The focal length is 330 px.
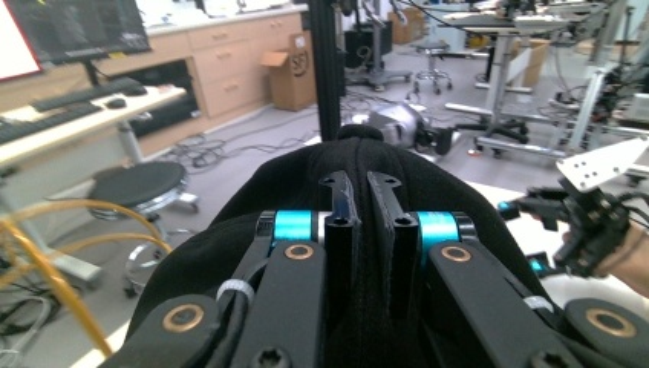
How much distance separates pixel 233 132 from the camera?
2.79m

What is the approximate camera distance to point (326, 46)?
135.4 centimetres

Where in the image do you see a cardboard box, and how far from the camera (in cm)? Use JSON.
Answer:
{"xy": [293, 78], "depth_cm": 297.0}

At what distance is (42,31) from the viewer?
1.32m

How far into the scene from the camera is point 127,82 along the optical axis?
1603mm

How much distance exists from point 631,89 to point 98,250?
3.18 metres

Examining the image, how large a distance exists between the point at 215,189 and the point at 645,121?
8.823ft

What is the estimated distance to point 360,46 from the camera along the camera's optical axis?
373.6cm

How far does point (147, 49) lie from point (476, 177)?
1.89 metres

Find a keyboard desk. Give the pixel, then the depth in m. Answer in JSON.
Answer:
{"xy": [78, 115], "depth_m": 1.272}

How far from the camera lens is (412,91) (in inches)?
129.96

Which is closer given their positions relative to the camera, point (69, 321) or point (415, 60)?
point (69, 321)

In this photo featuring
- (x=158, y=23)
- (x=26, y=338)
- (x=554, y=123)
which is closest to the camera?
(x=26, y=338)

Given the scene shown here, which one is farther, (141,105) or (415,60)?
(415,60)

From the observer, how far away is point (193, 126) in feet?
8.98

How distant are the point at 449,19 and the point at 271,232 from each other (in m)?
2.46

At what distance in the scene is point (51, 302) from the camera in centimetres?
128.6

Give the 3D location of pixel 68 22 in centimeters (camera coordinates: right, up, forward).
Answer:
(-107.0, 67.4, 138.0)

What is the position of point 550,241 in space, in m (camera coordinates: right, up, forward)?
(0.350, -0.090, 0.506)
